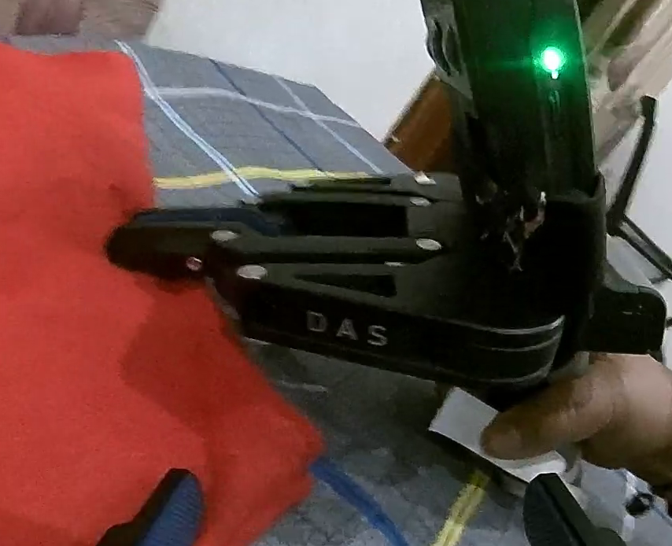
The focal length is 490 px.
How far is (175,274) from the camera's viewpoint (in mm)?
168

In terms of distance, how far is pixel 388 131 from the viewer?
0.811 metres

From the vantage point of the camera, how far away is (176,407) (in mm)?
145

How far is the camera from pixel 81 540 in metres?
0.097

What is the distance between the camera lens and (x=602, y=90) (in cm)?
91.5

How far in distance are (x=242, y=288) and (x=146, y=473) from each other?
6.0 cm

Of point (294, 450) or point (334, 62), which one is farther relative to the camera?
point (334, 62)

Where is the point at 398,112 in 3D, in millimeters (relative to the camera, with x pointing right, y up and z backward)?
(102, 273, -783)

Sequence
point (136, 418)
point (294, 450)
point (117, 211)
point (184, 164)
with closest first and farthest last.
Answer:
point (136, 418) < point (294, 450) < point (117, 211) < point (184, 164)

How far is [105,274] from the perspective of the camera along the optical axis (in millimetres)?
161

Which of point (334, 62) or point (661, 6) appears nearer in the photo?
point (334, 62)

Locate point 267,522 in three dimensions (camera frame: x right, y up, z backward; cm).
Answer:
(-2.3, -7.9, -13.8)

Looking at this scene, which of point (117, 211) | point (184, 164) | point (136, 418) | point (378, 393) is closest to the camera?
point (136, 418)

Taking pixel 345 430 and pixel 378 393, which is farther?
pixel 378 393

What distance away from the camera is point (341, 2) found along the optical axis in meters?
0.507

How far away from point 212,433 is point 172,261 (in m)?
0.060

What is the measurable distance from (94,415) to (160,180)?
169mm

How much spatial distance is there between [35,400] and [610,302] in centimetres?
17.0

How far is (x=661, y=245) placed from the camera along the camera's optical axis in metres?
1.304

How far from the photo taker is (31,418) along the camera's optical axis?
11.3 centimetres

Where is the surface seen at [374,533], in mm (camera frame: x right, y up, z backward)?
(14, -96, -160)

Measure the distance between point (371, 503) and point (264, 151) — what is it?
0.893 ft

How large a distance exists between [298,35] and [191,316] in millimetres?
445
